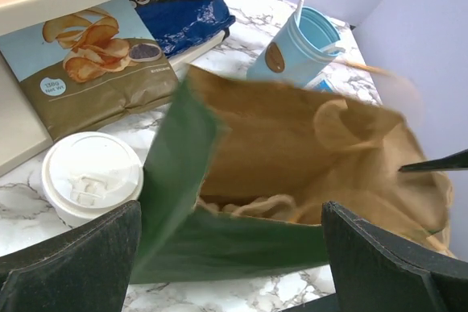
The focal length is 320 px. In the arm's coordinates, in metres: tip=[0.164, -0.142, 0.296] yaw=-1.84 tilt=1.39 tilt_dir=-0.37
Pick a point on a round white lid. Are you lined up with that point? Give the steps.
Round white lid: at (93, 168)
Where the gripper would land if lowered straight down: (118, 286)
Offset right in the picture ~ -0.060 m
Offset up in the picture ~ 0.085 m
Picture right, in the arm's axes = (cos(yaw), sin(yaw)) = (cos(-1.84), sin(-1.84)) = (-0.266, -0.964)
Picture up, in the arm's axes = (-sin(yaw), cos(yaw)) = (0.964, -0.266)
Move = offset right * picture right + offset up * picture up = -0.060 * (-0.266, -0.964) + 0.085 * (0.964, -0.266) = (0.098, 0.035) m
New position = tip + move = (0.164, -0.142) + (0.098, 0.035) = (0.262, -0.107) m
Length of the move = sqrt(0.098**2 + 0.035**2) = 0.104 m
Lined up (within 0.02 m)? 0.104 >= 0.02, so no
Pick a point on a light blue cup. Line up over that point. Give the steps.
Light blue cup: at (293, 59)
Where the gripper would land if lowered straight down: (118, 286)
Offset right in the picture ~ 0.194 m
Offset up in the picture ~ 0.361 m
Picture right, in the arm's axes = (cos(yaw), sin(yaw)) = (cos(-1.84), sin(-1.84)) = (-0.266, -0.964)
Picture up, in the arm's axes = (-sin(yaw), cos(yaw)) = (0.964, -0.266)
Move = offset right * picture right + offset up * picture up = 0.194 * (-0.266, -0.964) + 0.361 * (0.964, -0.266) = (0.296, -0.283) m
New position = tip + move = (0.164, -0.142) + (0.296, -0.283) = (0.460, -0.425) m
Length of the move = sqrt(0.296**2 + (-0.283)**2) = 0.410 m
Lined up before moving (within 0.02 m)? 0.410 >= 0.02, so no
